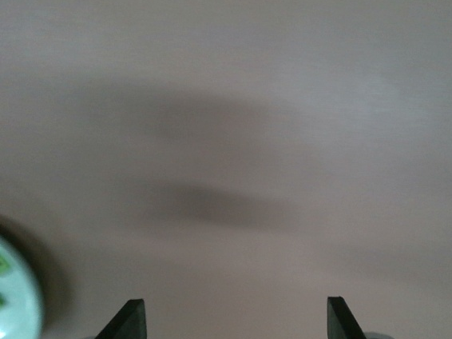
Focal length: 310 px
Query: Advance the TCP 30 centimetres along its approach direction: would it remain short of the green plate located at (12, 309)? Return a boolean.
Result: False
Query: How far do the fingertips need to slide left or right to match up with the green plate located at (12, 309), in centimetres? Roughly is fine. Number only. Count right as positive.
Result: -25
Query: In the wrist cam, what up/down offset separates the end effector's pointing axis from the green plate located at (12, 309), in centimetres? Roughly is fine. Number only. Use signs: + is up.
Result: -8
